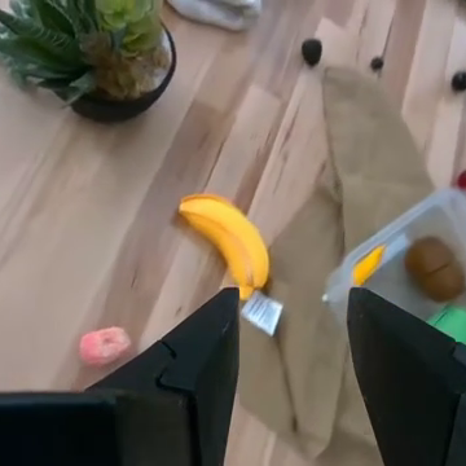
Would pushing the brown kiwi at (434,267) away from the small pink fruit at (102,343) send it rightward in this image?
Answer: yes
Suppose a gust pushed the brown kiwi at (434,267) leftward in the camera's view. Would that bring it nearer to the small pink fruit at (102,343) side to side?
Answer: yes
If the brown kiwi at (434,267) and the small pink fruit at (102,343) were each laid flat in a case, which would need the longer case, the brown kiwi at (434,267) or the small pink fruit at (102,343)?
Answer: the brown kiwi
